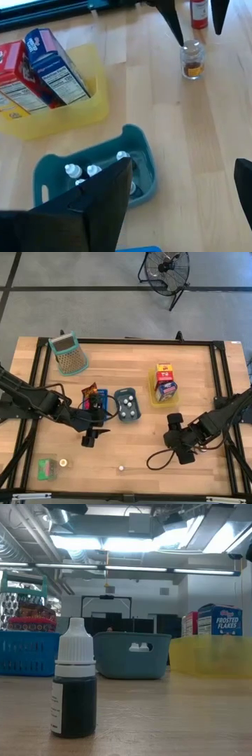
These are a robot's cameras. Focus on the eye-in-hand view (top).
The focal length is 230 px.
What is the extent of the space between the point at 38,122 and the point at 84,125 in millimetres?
70

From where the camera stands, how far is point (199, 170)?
1.010 feet

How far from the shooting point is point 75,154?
336 millimetres

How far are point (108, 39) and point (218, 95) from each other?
10.94 inches

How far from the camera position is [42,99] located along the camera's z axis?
381mm

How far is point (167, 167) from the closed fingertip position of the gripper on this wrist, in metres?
0.225

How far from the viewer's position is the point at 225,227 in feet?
0.863

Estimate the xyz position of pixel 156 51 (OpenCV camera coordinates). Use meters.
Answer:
(0.061, -0.148, 0.448)

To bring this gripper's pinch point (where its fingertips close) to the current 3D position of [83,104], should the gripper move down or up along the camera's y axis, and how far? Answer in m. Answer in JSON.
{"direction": "up", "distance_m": 0.052}

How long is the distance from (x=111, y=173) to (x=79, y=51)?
0.368 m

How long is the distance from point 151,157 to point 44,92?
0.213 m

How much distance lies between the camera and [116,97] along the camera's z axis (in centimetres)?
42.0

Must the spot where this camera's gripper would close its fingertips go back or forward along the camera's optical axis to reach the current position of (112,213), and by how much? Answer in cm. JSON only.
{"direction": "back", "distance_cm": 2.6}

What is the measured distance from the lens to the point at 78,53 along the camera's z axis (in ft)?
1.367

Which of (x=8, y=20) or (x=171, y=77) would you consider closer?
(x=171, y=77)

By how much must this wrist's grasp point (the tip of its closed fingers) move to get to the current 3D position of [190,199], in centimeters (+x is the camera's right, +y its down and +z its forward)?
(5.9, 7.8, 18.7)

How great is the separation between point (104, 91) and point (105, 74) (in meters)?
0.067

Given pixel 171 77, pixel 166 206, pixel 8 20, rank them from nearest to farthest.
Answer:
pixel 166 206 → pixel 171 77 → pixel 8 20

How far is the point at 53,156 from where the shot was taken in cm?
32.9

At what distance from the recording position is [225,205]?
27.5 cm

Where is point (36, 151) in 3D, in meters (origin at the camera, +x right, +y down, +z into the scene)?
(-0.151, 0.044, 0.412)

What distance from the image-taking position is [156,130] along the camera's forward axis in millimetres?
361

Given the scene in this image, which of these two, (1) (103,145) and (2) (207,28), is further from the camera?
(2) (207,28)

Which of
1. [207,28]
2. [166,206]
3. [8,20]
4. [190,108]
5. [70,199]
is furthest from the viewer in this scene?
[8,20]

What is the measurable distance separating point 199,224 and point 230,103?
19.1cm

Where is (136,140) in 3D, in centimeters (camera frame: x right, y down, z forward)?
(1.6, 2.1, 32.5)

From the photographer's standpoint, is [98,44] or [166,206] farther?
[98,44]
